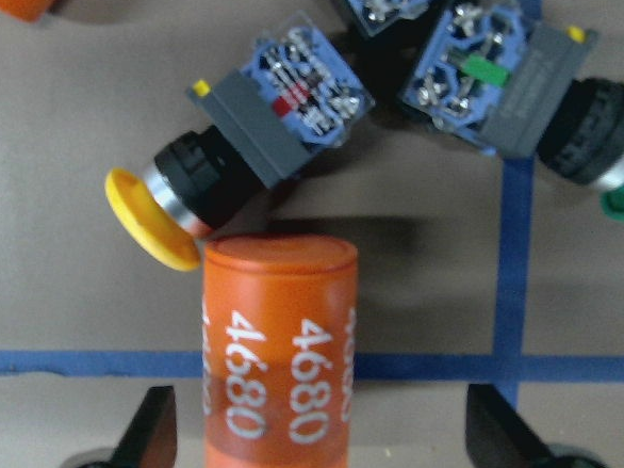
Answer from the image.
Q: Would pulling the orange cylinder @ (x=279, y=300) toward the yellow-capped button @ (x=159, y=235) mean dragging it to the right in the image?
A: no
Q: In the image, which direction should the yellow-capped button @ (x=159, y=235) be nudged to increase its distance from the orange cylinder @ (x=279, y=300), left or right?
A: left
